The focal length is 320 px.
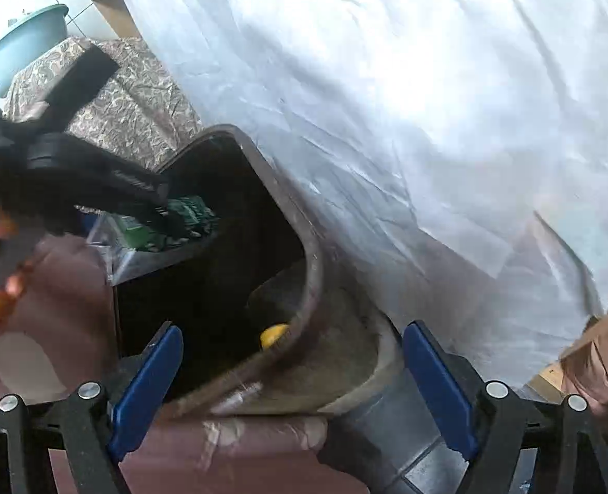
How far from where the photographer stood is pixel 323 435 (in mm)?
449

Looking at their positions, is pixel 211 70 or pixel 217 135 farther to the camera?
pixel 211 70

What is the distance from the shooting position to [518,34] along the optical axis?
71 mm

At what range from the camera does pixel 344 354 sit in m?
0.292

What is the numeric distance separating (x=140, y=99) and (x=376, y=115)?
0.748m

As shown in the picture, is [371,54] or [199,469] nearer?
[371,54]

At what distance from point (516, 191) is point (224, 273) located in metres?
0.456

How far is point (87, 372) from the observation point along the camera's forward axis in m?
0.217

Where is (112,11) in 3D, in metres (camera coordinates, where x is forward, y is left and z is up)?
(0.761, 0.693, 0.858)

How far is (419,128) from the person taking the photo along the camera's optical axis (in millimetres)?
137

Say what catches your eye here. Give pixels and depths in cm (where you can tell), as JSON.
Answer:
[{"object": "white plastic sheet", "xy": [422, 85], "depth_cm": 12.0}, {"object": "carton", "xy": [184, 220]}, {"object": "teal basin", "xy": [23, 44]}, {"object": "bin", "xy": [313, 267], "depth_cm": 20.0}]

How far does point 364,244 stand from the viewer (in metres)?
0.334

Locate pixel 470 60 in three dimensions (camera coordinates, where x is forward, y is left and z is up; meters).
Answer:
(0.095, -0.065, 0.071)

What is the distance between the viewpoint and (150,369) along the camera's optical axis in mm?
85

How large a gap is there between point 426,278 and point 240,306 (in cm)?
38.9

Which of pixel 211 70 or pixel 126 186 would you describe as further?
pixel 211 70

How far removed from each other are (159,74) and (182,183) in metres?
0.518

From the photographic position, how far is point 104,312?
0.952 ft
